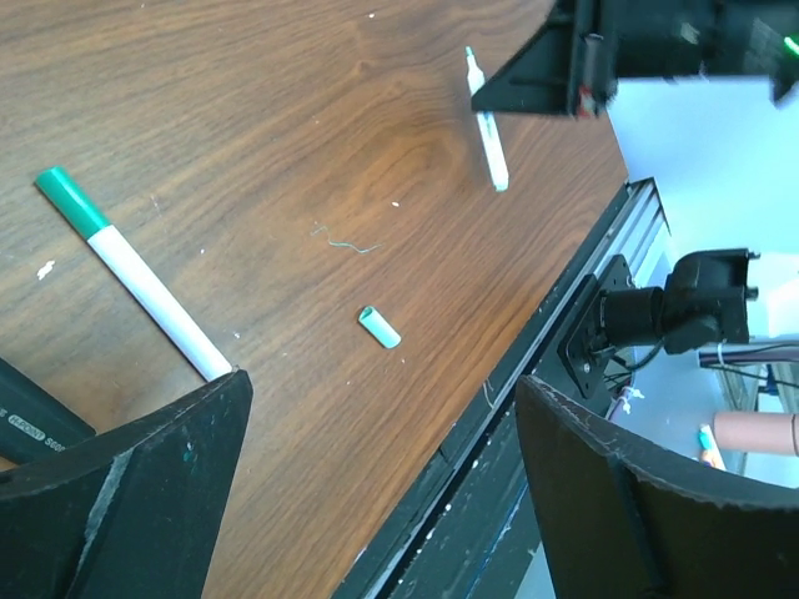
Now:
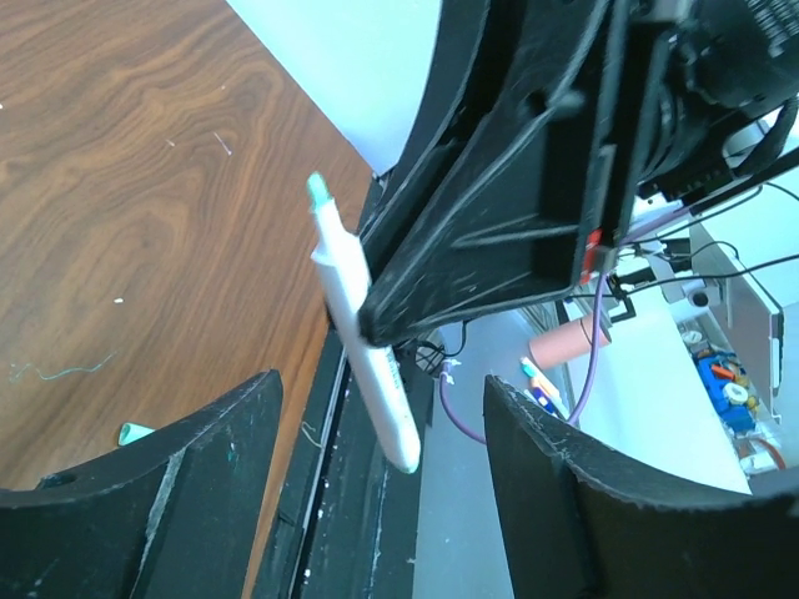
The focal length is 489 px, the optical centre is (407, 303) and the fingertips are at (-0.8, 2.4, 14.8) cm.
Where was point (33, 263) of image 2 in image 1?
[352, 149]
